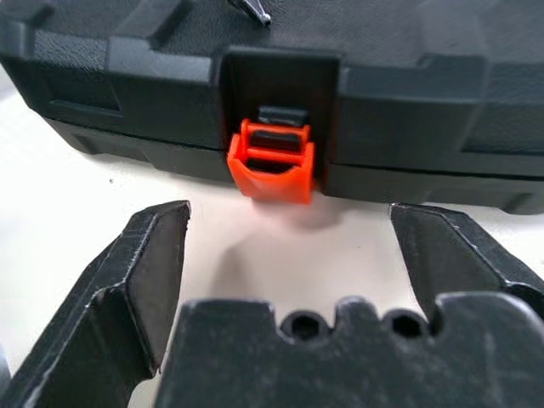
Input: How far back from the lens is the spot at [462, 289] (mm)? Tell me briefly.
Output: 67 millimetres.
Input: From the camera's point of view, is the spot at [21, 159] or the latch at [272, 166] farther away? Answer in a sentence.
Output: The spot at [21, 159] is the farther one.
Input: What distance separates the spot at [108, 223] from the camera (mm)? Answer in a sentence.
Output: The depth is 138 millimetres.
